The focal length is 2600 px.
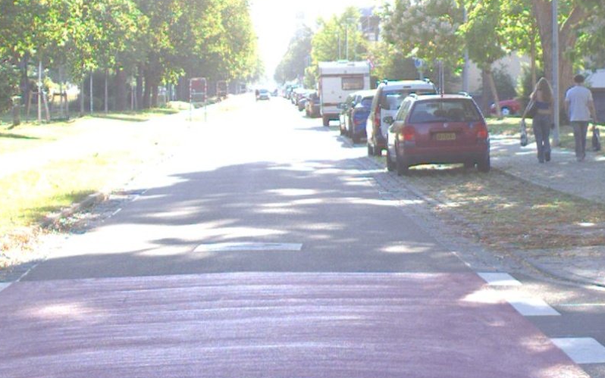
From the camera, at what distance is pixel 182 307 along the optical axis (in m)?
18.1

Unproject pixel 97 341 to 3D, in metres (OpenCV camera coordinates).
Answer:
(-1.26, 0.93, 16.02)

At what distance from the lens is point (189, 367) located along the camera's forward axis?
14255mm

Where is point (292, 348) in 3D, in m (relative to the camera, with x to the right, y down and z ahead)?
(-0.06, 0.92, 15.00)

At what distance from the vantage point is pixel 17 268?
22.5 m

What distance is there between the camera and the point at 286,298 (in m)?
18.5

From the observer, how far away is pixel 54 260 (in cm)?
2364

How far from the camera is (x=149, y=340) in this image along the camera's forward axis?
625 inches

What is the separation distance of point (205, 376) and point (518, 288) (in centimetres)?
615

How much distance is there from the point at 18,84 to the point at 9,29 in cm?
388

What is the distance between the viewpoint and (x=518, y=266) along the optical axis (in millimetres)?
22101

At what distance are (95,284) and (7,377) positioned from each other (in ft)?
21.1

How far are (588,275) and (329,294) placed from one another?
2770mm

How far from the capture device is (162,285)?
20.4 meters

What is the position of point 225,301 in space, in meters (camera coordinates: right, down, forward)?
(-0.55, 0.80, 18.47)

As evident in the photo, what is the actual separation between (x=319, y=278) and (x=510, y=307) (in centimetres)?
319

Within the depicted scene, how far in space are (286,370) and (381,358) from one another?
2.12 ft

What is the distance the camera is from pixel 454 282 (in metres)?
20.0
